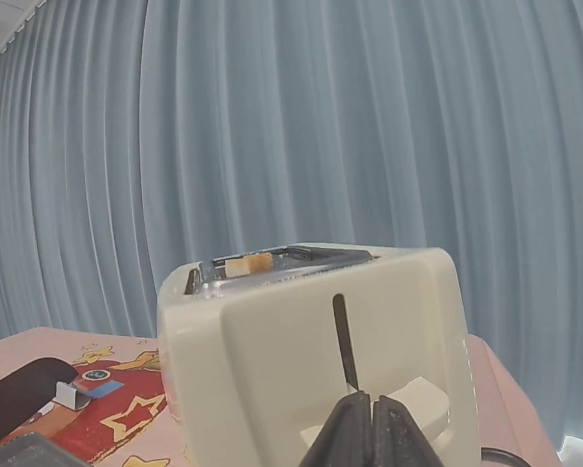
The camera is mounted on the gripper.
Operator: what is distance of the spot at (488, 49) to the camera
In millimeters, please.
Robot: 705 millimetres
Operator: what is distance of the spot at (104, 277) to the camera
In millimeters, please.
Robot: 1440 millimetres
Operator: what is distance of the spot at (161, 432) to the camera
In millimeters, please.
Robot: 279 millimetres
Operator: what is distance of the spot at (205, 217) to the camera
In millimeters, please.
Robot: 1150 millimetres
